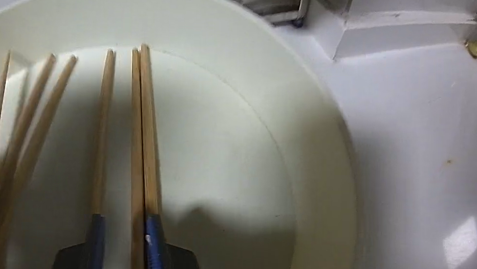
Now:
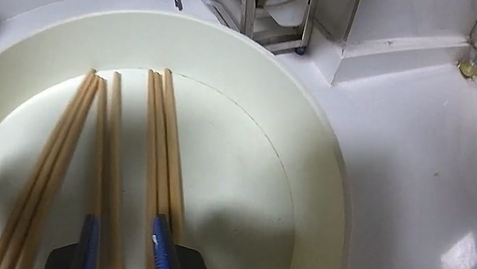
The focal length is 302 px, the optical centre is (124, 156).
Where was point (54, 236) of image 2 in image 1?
[24, 235]
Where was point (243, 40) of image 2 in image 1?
[232, 8]
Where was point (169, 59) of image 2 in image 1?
[149, 34]
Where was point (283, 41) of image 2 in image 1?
[278, 13]
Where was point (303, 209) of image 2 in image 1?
[304, 201]
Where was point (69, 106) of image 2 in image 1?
[39, 90]
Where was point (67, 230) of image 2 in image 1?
[38, 224]
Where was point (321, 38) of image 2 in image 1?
[320, 9]
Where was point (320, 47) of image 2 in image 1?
[319, 19]
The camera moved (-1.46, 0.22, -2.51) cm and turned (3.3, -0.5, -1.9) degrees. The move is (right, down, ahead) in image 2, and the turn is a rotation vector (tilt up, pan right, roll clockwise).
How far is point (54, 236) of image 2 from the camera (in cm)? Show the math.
In image 1: (24, 235)
Lens distortion: too large to triangulate
Depth by eye ≈ 20.0 cm
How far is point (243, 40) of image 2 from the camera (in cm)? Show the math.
In image 1: (232, 8)
Lens distortion: too large to triangulate
Depth by eye ≈ 18.1 cm
